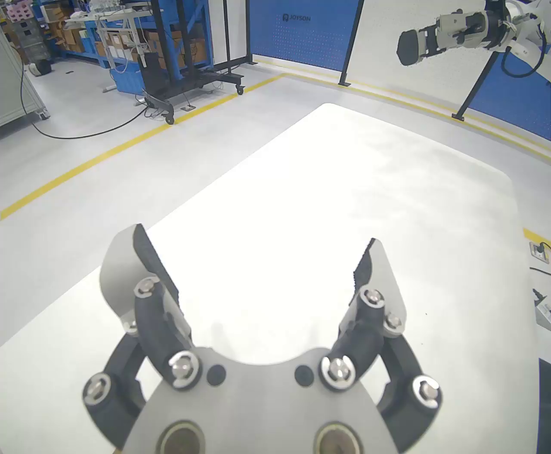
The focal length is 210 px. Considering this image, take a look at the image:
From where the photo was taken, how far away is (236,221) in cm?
35.2

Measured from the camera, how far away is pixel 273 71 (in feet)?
9.67

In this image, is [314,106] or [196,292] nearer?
[196,292]

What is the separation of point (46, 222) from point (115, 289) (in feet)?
5.10

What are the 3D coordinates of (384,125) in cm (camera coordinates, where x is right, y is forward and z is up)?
(38.1, 62.8, 33.1)

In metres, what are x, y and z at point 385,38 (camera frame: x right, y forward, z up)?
(1.348, 2.104, 2.130)

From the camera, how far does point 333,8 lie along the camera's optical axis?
2142 mm

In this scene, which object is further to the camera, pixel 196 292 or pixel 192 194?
pixel 192 194

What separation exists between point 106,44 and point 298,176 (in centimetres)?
330.1

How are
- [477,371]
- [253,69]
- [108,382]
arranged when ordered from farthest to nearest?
1. [253,69]
2. [477,371]
3. [108,382]

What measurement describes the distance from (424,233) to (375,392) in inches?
11.32

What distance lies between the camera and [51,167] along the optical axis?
1.41 metres

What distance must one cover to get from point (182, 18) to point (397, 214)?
2.53 m

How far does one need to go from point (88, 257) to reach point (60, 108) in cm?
228.3

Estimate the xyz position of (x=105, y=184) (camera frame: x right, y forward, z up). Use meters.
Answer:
(-1.027, 1.303, 0.304)

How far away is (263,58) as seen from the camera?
3.01 m

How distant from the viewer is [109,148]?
156.0 centimetres

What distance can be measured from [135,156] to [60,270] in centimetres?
94.7

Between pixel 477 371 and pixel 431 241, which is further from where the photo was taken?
pixel 431 241

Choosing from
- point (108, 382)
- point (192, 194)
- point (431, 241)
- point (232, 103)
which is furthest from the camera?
point (232, 103)

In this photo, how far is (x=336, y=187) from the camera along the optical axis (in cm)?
42.7

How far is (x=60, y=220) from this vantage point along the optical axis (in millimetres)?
1109

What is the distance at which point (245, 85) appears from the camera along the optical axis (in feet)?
8.22
